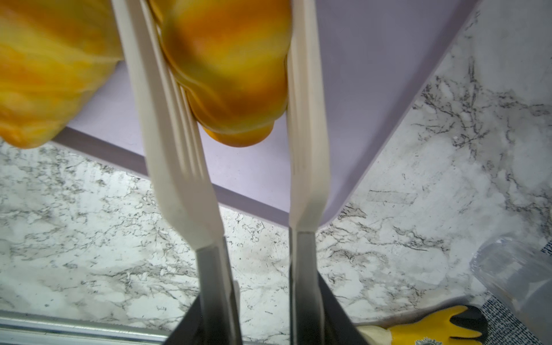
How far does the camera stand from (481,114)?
0.180 m

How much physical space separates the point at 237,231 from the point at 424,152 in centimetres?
19.5

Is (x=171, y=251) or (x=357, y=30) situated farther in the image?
(x=171, y=251)

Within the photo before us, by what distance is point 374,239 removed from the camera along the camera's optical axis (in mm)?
219

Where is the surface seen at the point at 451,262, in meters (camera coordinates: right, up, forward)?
(0.242, -0.119, 0.254)

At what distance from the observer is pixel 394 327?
27.4cm

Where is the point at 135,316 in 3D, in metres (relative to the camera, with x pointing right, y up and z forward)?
(-0.144, -0.154, 0.211)

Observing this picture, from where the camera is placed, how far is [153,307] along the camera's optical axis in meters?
0.210

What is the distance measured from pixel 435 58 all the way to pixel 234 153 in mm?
169

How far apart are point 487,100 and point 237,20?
238 mm

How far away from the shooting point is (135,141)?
0.471 ft

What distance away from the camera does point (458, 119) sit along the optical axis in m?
0.178

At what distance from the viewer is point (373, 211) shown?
204 mm

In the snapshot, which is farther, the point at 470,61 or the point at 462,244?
the point at 462,244

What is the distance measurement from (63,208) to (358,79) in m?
0.255

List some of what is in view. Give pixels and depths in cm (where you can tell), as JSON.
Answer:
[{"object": "clear plastic container", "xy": [513, 268]}, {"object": "yellow glove", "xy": [432, 328], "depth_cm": 26.9}]

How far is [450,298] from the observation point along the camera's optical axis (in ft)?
0.936
